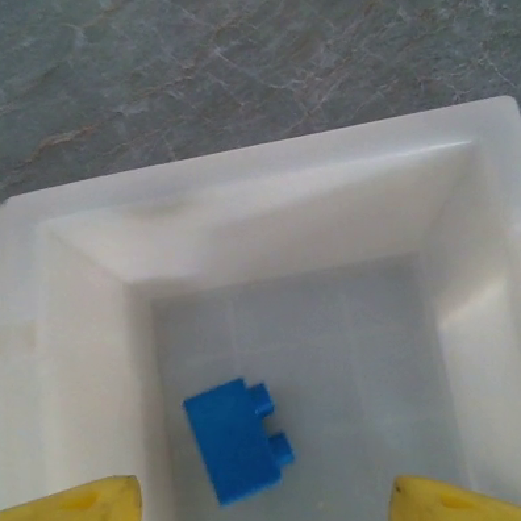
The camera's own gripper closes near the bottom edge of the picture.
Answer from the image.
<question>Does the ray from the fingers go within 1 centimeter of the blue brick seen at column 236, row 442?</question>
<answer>No</answer>
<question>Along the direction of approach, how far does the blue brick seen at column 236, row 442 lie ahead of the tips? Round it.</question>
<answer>0.05 meters</answer>
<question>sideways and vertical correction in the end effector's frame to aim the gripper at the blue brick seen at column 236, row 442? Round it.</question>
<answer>Left by 0.01 meters, down by 0.03 meters</answer>
